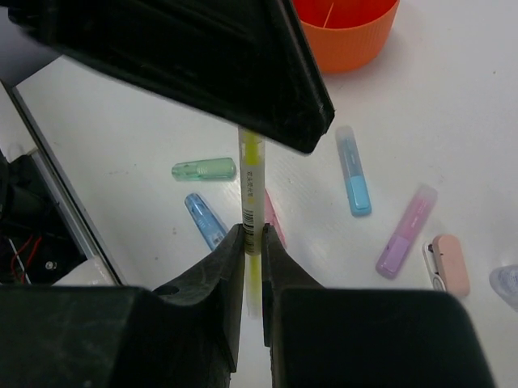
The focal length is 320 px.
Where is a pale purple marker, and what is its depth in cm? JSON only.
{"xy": [416, 214], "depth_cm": 36.7}
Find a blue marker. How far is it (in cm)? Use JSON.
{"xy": [348, 149], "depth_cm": 40.1}
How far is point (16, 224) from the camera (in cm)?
38.4
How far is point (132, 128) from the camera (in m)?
0.466
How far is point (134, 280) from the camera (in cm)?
38.9
